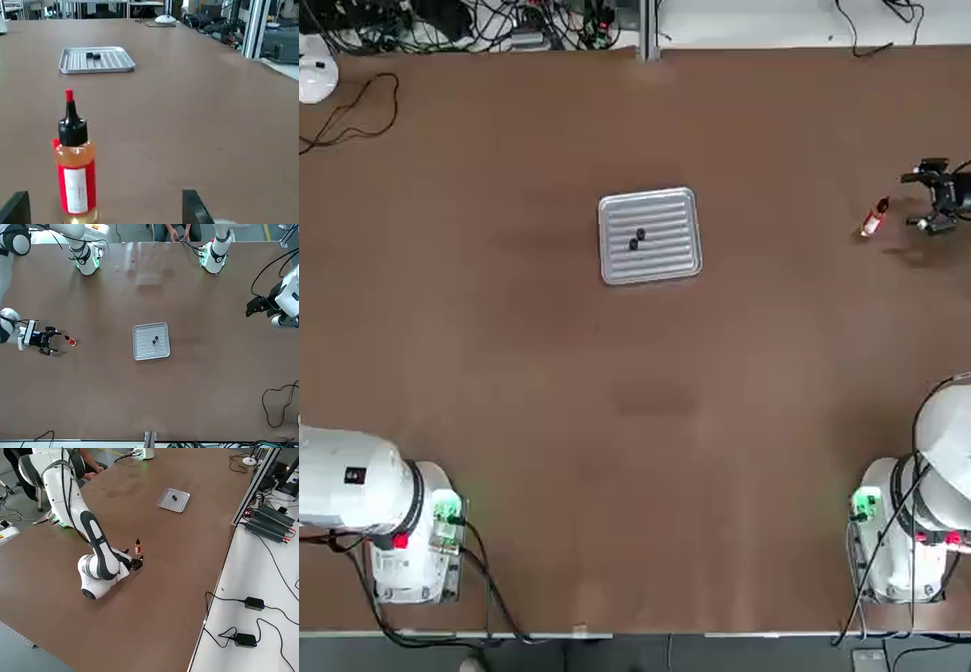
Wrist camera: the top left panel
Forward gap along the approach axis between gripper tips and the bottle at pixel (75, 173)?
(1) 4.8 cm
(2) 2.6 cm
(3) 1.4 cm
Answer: 1
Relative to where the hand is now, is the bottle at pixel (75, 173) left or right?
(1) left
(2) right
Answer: 1
